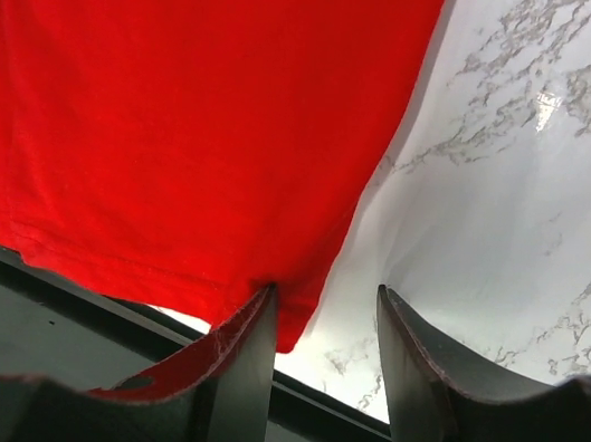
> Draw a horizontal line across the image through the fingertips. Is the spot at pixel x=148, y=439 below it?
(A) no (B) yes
B
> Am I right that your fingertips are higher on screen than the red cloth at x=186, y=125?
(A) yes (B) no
B
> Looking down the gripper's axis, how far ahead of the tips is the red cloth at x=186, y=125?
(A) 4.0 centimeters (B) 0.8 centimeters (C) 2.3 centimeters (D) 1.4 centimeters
A
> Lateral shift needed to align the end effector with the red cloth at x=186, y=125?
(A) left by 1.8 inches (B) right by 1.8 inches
A
